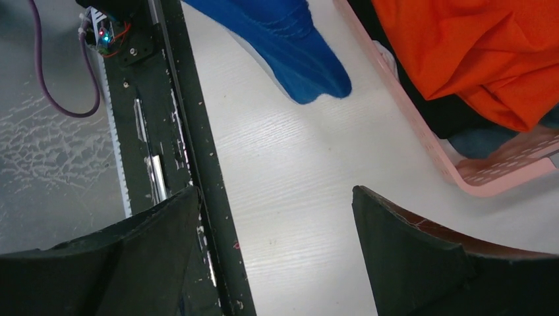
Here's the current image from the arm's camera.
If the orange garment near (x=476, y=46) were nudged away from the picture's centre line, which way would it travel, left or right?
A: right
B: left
A
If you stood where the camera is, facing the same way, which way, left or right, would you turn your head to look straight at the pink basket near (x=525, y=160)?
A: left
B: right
B
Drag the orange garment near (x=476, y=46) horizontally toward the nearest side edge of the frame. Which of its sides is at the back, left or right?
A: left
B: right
A
